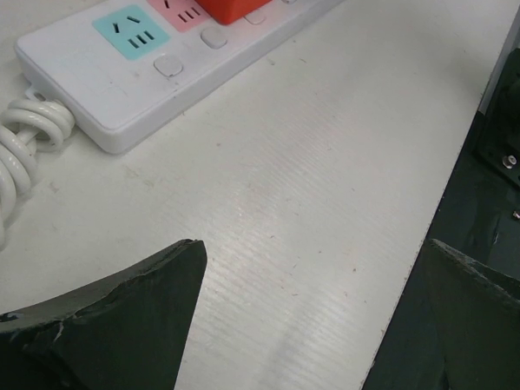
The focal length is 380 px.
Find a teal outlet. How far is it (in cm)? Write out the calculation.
Location: (128, 29)
Endpoints: (113, 13), (150, 50)
Size in the image = √((150 - 113)² + (50 - 13)²) = 52 px
Actual size ≈ 3.6 cm
Distance = focal length × actual size / size in the image = 380 × 3.6 / 52 = 26.3 cm
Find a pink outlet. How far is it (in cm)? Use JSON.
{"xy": [182, 22], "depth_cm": 27.0}
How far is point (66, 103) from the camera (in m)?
0.225
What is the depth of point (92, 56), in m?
0.236
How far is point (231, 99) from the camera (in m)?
0.298
